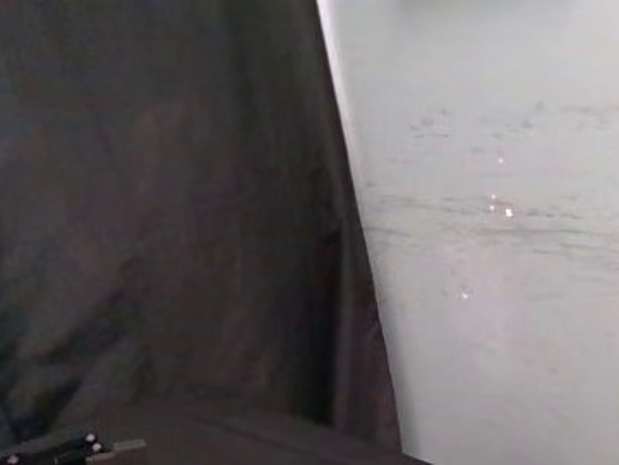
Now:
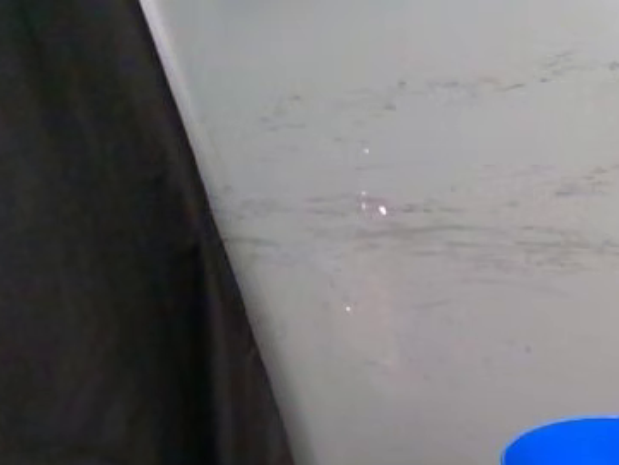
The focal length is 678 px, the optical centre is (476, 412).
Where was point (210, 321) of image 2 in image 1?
[343, 297]
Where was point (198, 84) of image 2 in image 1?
[357, 94]
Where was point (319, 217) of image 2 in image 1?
[450, 214]
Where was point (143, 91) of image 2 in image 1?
[313, 97]
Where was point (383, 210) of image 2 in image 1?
[509, 212]
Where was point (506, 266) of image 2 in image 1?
[614, 268]
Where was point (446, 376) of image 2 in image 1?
[548, 361]
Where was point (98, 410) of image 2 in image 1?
[248, 363]
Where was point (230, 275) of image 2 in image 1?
[365, 259]
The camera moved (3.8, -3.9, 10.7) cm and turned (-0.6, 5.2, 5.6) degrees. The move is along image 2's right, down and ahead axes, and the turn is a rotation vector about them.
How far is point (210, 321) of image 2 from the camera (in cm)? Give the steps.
In image 1: (343, 297)
Lens distortion: small
Without the rotation = (343, 297) rotated by (0.6, -5.2, -5.6) degrees = (266, 304)
Parallax in x = 266 - 210 = 56 px
Pixels from centre = 266 - 476 = -210 px
Depth = (focal length * move right - pixels from centre * move ahead) / parallax = (678 * 3.8 - (-210) * 10.7) / 56 = (2576.4 - (-2247)) / 56 = 4823.4 / 56 = 86.1 cm
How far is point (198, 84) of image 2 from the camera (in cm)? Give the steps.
In image 1: (357, 94)
Lens distortion: small
Without the rotation = (357, 94) rotated by (0.6, -5.2, -5.6) degrees = (260, 95)
Parallax in x = 260 - 198 = 62 px
Pixels from centre = 260 - 476 = -216 px
Depth = (focal length * move right - pixels from centre * move ahead) / parallax = (678 * 3.8 - (-216) * 10.7) / 62 = (2576.4 - (-2311.2)) / 62 = 4887.6 / 62 = 78.8 cm
